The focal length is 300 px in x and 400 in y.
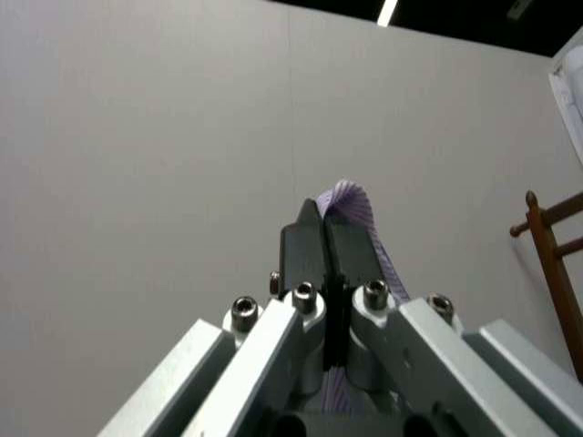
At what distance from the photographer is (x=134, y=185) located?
2.415ft

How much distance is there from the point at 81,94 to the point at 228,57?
413mm

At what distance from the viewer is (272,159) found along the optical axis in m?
0.827

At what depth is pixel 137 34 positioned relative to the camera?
2.931ft

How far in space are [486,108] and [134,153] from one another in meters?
1.132

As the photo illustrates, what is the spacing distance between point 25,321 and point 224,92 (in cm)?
62.6

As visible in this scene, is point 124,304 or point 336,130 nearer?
point 124,304

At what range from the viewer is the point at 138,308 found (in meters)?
0.649

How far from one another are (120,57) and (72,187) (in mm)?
330

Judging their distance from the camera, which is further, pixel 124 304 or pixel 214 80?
pixel 214 80

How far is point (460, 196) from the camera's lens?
2.927 feet

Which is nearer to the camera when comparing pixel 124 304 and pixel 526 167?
pixel 124 304

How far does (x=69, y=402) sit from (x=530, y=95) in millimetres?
1525

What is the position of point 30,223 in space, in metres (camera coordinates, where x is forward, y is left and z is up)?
(0.666, 0.588, -0.005)

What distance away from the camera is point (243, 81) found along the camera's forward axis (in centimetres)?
90.3

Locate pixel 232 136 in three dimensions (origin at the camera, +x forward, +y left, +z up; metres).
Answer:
(0.831, 0.158, 0.178)

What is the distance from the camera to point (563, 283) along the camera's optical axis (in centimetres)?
78.5

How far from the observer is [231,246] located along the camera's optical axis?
0.728m

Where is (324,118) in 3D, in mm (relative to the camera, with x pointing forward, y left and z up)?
(907, -110, 234)

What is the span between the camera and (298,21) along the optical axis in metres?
1.015

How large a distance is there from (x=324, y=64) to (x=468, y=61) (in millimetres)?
549
